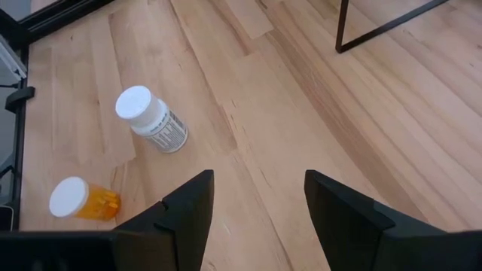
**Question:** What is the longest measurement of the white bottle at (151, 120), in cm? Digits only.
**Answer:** 10.0

